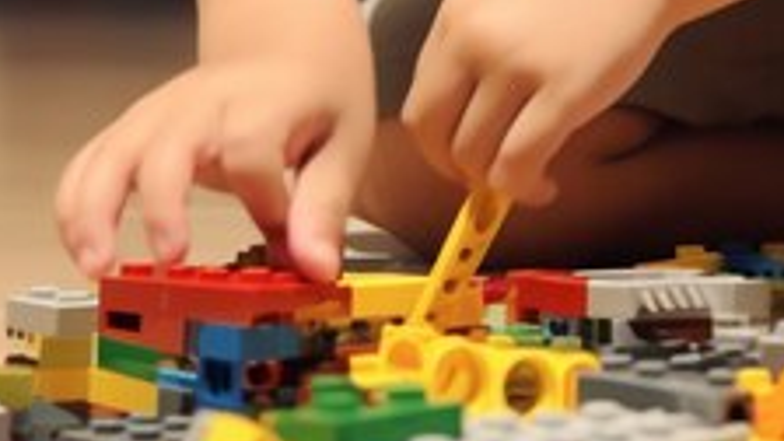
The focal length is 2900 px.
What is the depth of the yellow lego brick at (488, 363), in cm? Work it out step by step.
Endpoints: (353, 360), (577, 400)
True size ≈ 5.7 cm
Size in pixels = √((577 - 353)² + (400 - 360)²) = 228 px
Depth = focal length · true size / size in pixels = 2900 · 5.7 / 228 = 72.5 cm
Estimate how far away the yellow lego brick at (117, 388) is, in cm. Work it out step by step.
Endpoints: (86, 384), (157, 402)
True size ≈ 2.0 cm
Size in pixels = √((157 - 86)² + (402 - 384)²) = 73 px
Depth = focal length · true size / size in pixels = 2900 · 2.0 / 73 = 79.5 cm
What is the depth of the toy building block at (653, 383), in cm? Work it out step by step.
Endpoints: (578, 387), (741, 388)
True size ≈ 4.0 cm
Size in pixels = √((741 - 578)² + (388 - 387)²) = 163 px
Depth = focal length · true size / size in pixels = 2900 · 4.0 / 163 = 71.2 cm
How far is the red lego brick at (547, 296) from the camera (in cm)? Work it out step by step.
Endpoints: (505, 295), (588, 295)
True size ≈ 2.5 cm
Size in pixels = 588 - 505 = 83 px
Depth = focal length · true size / size in pixels = 2900 · 2.5 / 83 = 87.3 cm
